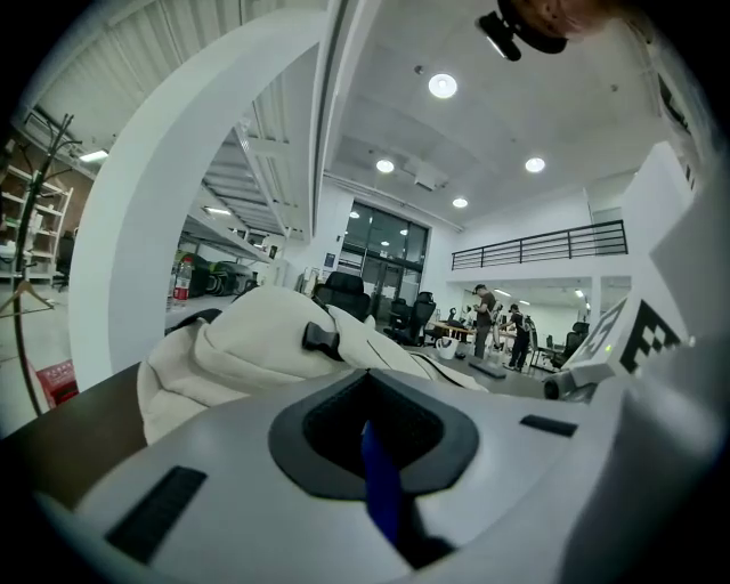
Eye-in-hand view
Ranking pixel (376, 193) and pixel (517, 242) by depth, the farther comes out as pixel (376, 193).
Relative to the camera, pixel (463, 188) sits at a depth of 5.45 meters.
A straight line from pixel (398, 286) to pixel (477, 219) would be 4.45 meters long.
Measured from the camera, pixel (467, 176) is 4.88 meters away.
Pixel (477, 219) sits 6.24 meters from the camera.
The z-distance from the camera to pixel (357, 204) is 6.34 meters.
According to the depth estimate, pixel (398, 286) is 6.75 meters from the camera.
